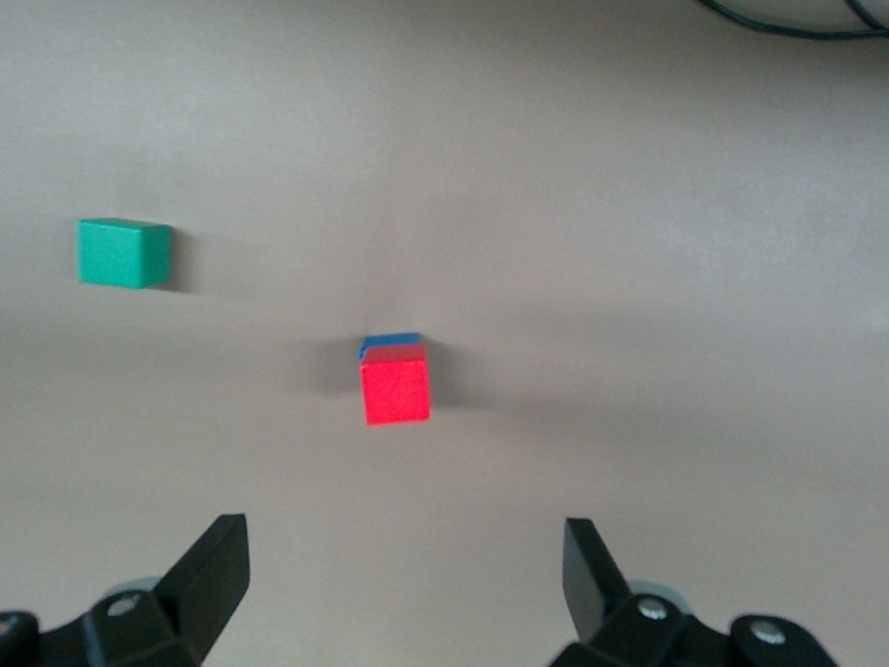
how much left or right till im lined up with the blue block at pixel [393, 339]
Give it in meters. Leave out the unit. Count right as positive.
-0.034
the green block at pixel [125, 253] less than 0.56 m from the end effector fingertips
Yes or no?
Yes
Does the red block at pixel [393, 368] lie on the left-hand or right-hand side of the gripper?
left
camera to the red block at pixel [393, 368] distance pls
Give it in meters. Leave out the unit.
0.398
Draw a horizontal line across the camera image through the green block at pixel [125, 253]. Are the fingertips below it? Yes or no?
Yes
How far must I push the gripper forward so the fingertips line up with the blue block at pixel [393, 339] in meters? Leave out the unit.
0.311
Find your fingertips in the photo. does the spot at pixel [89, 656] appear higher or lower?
Lower
